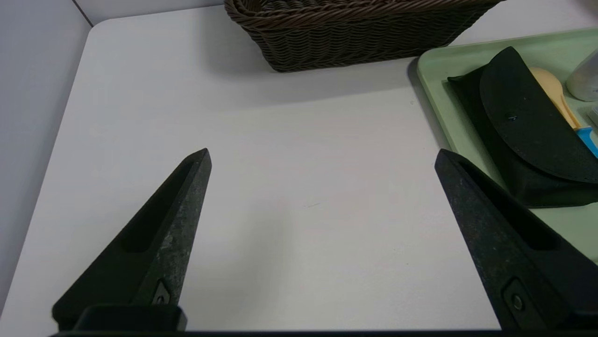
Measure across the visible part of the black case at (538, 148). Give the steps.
True span ~ 15.8 cm
Edge pixels: (490, 61), (570, 206)
Apparent span = sqrt((570 - 490)**2 + (206 - 61)**2) = 166 px
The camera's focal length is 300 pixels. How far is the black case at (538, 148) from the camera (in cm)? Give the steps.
Distance from the camera = focal length * true span / apparent span = 300 * 15.8 / 166 = 28.6 cm
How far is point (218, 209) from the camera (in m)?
0.29
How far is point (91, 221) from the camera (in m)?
0.29
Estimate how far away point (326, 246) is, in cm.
27.0
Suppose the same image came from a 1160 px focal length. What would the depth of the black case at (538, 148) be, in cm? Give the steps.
Distance from the camera = focal length * true span / apparent span = 1160 * 15.8 / 166 = 110.4 cm
